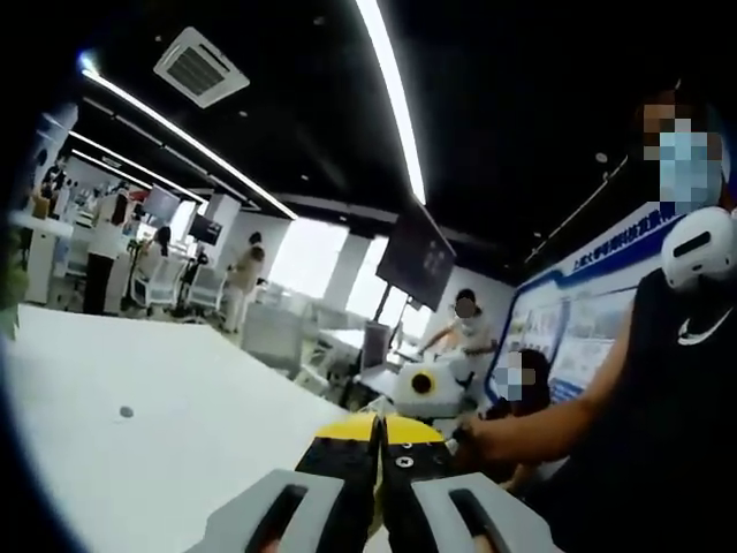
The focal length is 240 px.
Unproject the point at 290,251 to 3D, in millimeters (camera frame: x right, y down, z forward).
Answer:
(-2155, -1180, 5452)

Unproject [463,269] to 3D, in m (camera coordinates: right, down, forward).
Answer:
(1.659, -0.652, 4.711)

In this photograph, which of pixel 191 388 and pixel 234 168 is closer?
pixel 191 388

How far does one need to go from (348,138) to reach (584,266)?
10.121 ft

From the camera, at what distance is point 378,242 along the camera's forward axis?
17.033 feet

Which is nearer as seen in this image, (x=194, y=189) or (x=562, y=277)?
(x=562, y=277)

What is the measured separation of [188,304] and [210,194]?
15.242 ft

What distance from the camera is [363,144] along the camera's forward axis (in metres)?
2.60

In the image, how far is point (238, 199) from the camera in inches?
207.00

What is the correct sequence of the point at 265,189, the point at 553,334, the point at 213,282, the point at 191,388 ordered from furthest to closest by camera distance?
the point at 265,189 > the point at 213,282 > the point at 553,334 > the point at 191,388

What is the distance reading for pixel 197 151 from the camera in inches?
117.79

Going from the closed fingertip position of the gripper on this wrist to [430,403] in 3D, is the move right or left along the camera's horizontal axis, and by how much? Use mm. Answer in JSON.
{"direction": "right", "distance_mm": 52}

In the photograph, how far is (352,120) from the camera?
7.136 feet

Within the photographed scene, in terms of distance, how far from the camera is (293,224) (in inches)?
220.11

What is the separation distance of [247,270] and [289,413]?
10.277ft

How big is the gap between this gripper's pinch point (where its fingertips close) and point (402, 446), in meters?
0.05

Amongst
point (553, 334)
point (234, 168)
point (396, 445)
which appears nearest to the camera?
point (396, 445)

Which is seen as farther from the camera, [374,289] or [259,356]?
[374,289]

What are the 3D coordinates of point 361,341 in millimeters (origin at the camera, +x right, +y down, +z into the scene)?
(-215, 427, 2562)

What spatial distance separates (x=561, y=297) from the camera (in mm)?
2219

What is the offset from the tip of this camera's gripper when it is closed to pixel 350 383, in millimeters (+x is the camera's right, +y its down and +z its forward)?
(-134, 313, 917)

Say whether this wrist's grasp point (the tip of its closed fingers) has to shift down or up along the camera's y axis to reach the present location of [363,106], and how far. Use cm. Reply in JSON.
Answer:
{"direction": "up", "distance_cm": 206.0}

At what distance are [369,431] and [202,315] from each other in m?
3.92

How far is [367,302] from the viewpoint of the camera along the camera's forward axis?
4.97 metres

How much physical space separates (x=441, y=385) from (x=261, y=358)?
1.44 metres

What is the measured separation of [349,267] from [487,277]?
2.89 metres

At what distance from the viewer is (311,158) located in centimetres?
313.6
